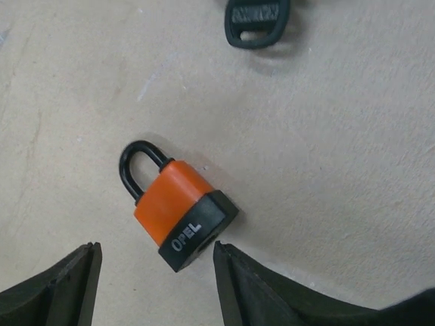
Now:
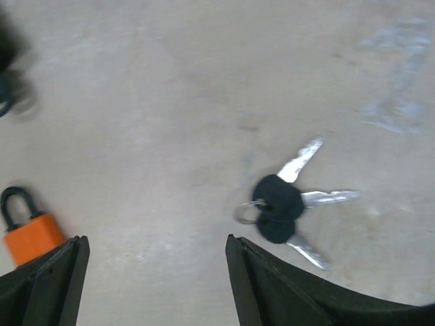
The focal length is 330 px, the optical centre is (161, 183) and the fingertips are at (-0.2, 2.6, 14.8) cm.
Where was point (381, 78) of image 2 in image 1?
out of view
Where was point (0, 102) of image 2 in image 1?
[256, 29]
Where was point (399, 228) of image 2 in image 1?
out of view
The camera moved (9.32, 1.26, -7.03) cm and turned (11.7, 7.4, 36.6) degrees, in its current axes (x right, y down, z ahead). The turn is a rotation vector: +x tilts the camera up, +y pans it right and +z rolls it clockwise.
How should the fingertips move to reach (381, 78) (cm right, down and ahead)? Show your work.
In image 1: out of view, so can't triangulate
Depth ≈ 17.6 cm
Right of the camera ≈ 11.9 cm
Down from the camera ≈ -5.7 cm
From the fingertips = (right, down, depth) - fingertips = (11.9, -5.7, 17.6) - (-0.2, 2.6, 14.8) = (12.1, -8.3, 2.8) cm
Between the fingers? no
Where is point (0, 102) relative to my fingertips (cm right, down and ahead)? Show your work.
In image 1: (256, 29)
Lens distortion: small
Corrected for the turn = (256, 29) rotated by (-11.7, -7.4, -36.6) degrees = (128, 91)
Parallax in x = 128 - 0 = 128 px
Pixels from centre = 128 - 161 = -33 px
Depth = (focal length · move right - pixels from centre · move ahead) / parallax = (330 · 9.32 - (-33) · (-7.03)) / 128 = (3075.6 - 231.99) / 128 = 2843.61 / 128 = 22.2 cm
Right of the camera = (x - centre x) · depth / focal length = (0 - 161) · 22.2 / 330 = -10.8 cm
Down from the camera = (y - centre y) · depth / focal length = (102 - 183) · 22.2 / 330 = -5.4 cm
From the fingertips = (right, down, depth) - fingertips = (-10.8, -5.4, 22.2) - (-0.2, 2.6, 14.8) = (-10.6, -8.0, 7.4) cm
Between the fingers? no
